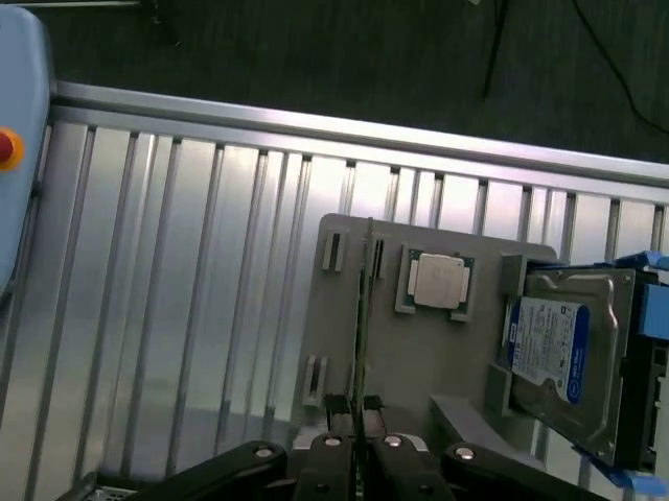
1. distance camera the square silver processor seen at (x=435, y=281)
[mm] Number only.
337
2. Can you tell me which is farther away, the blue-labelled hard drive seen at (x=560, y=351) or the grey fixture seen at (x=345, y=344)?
grey fixture
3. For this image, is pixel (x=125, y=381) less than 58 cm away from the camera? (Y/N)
Y
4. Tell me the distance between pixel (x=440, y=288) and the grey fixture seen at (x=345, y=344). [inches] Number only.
3.6
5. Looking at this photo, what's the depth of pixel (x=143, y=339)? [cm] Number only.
36.1
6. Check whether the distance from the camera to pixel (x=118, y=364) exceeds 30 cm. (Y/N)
Y
